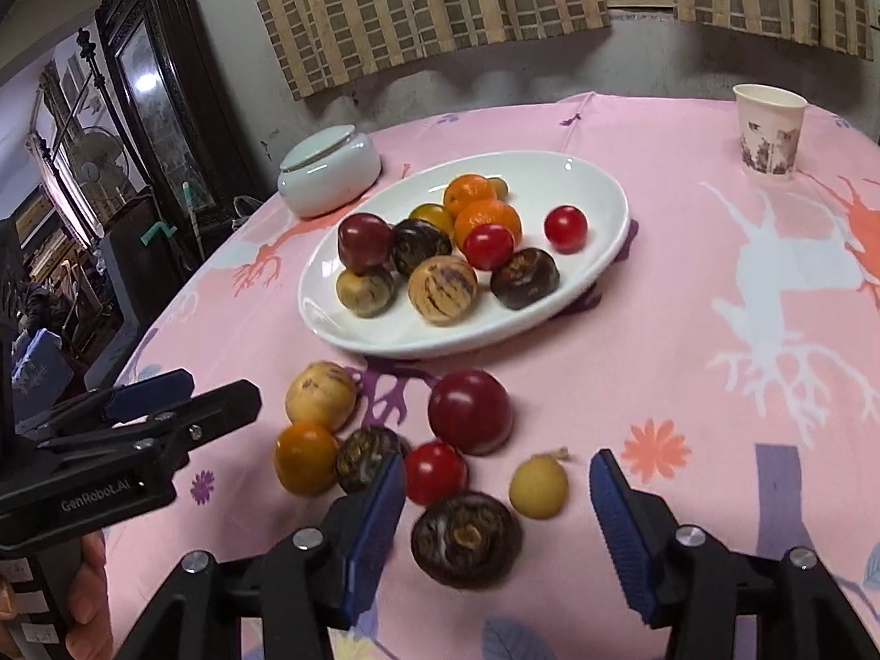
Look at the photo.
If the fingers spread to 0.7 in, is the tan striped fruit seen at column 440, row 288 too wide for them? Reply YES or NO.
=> YES
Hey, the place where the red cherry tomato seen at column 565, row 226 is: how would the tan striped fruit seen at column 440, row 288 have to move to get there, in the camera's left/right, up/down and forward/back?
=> 3.1 in to the right, 1.9 in up, 1.2 in forward
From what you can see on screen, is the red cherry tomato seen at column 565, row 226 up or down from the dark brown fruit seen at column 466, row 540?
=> Up
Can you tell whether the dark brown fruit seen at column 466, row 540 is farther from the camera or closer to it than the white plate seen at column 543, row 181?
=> Closer
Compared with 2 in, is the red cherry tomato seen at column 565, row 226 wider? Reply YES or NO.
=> NO
